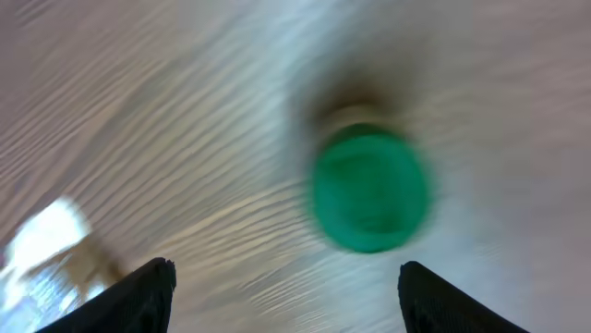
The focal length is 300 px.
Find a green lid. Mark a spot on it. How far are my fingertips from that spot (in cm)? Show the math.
Where the fingertips would meet: at (292, 275), depth ≈ 9.5 cm
Green lid: at (370, 190), depth ≈ 16.0 cm
Ahead = object depth − fingertip depth = 16.0 − 9.5 = 6.5 cm
Right of the fingertips ≈ 4.2 cm
Down from the fingertips ≈ -2.2 cm
Total distance = √(ahead² + right² + down²) = √(6.5² + 4.2² + (-2.2)²) = 8.0 cm
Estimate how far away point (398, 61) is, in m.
0.200
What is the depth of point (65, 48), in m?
0.229
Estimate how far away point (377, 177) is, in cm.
15.8
